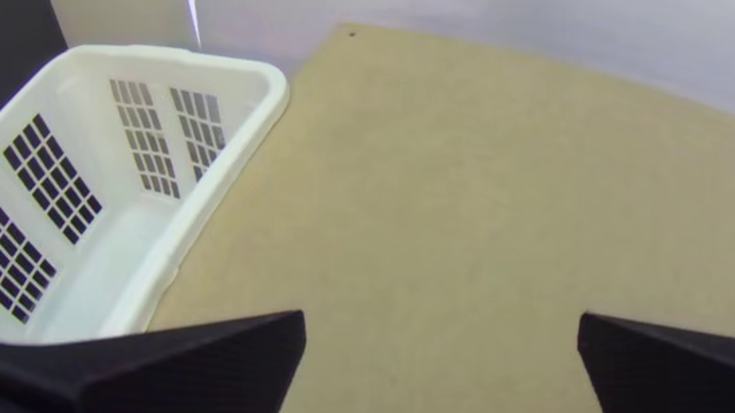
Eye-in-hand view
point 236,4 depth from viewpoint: 722 mm
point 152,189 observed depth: 660 mm
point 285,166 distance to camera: 373 mm
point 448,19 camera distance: 598 mm
